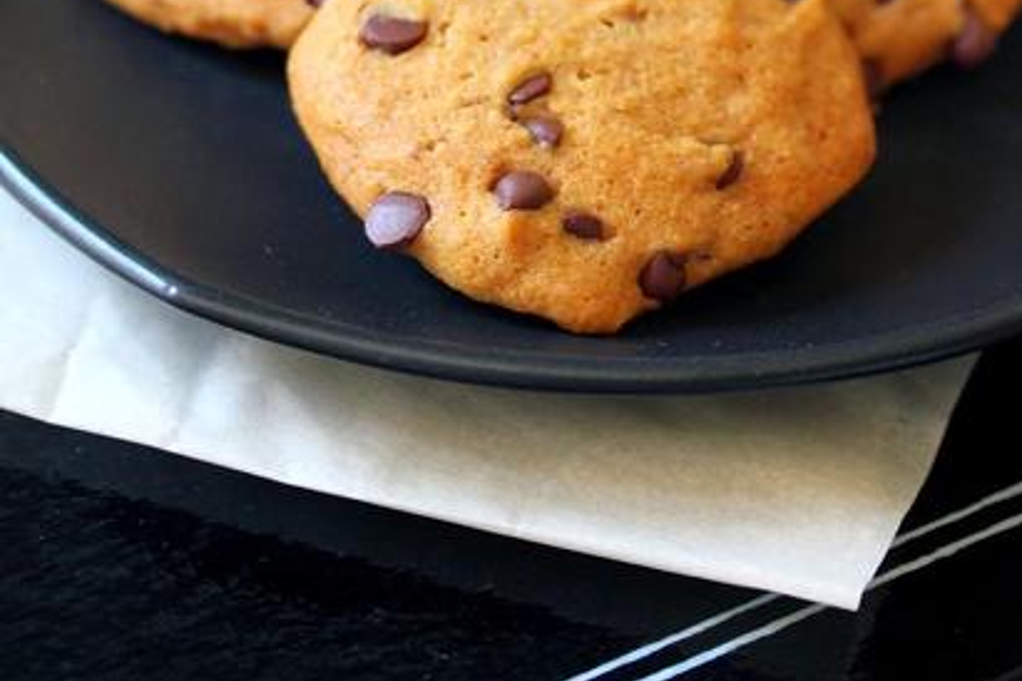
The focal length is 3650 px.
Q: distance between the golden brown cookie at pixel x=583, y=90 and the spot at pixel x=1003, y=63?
Best guess: 6.9 centimeters.
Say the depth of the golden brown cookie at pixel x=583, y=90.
I'd estimate 42.5 centimeters.
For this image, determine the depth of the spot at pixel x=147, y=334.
I'd say 44.1 centimeters.
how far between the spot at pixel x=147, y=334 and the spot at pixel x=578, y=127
Around 6.1 centimeters, point to point.
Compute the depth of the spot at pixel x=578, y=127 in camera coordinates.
The camera is 42.3 centimeters from the spot at pixel x=578, y=127.
